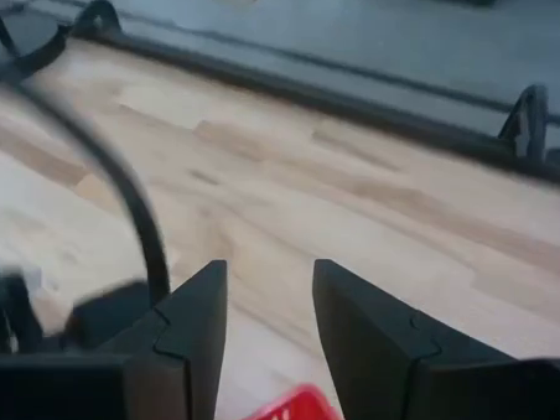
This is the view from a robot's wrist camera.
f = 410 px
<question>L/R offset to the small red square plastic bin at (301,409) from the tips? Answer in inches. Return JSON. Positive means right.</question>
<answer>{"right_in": 1.0}</answer>
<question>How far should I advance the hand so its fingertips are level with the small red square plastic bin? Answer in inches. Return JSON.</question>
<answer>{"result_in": 2.6}</answer>
